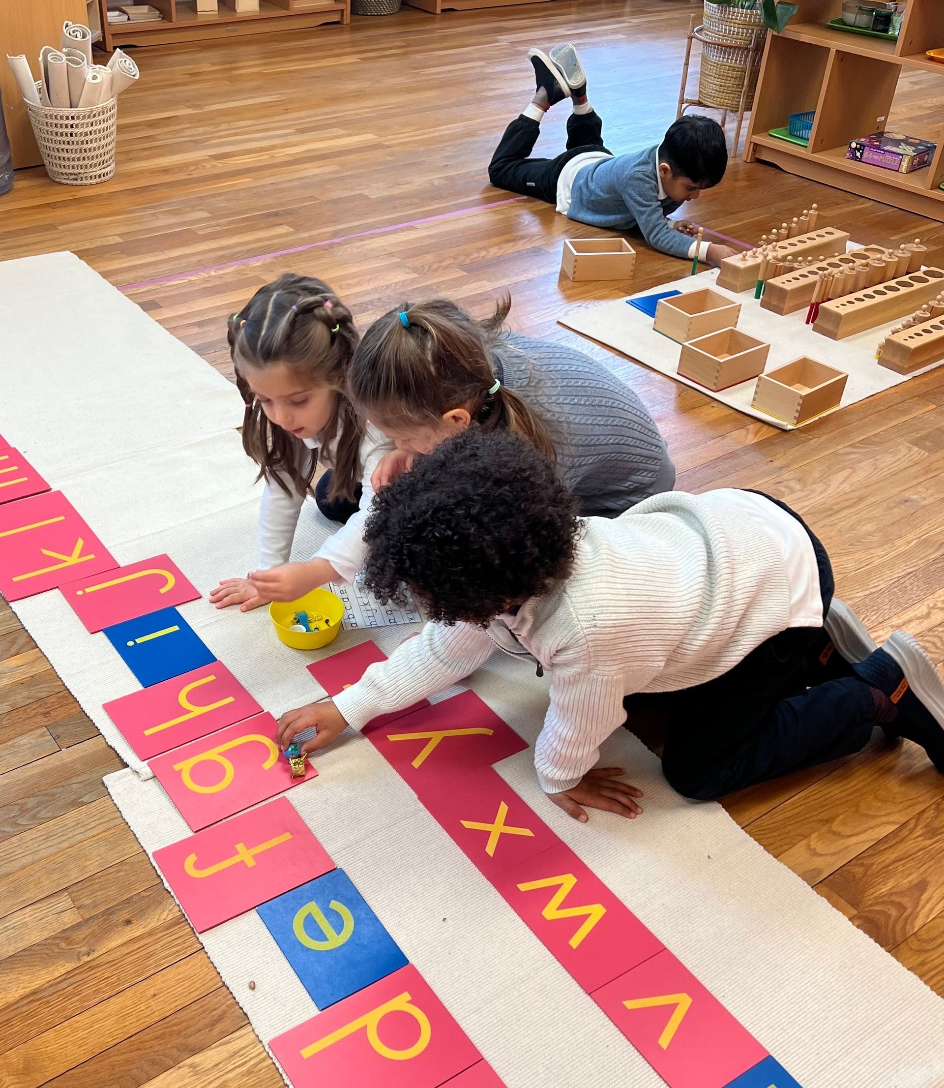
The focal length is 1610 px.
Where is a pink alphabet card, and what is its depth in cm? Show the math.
Pixel: (242, 863)
Edge pixels: (172, 889), (313, 837)
Size in pixels = √((313 − 172)² + (889 − 837)²) = 150 px
True size ≈ 17.6 cm
Depth = focal length × true size ÷ size in pixels = 1610 × 17.6 ÷ 150 = 188.9 cm
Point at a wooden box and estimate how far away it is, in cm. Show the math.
Pixel: (799, 391)
Edge pixels: (752, 401), (845, 381)
Size in pixels = √((845 − 752)² + (401 − 381)²) = 95 px
True size ≈ 15.8 cm
Depth = focal length × true size ÷ size in pixels = 1610 × 15.8 ÷ 95 = 267.8 cm
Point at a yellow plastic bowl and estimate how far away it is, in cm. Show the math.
Pixel: (313, 609)
Edge pixels: (274, 627), (342, 611)
Size in pixels = √((342 − 274)² + (627 − 611)²) = 70 px
True size ≈ 9.5 cm
Depth = focal length × true size ÷ size in pixels = 1610 × 9.5 ÷ 70 = 218.5 cm
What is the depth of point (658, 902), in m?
1.866
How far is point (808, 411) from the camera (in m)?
2.650
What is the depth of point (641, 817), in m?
1.949
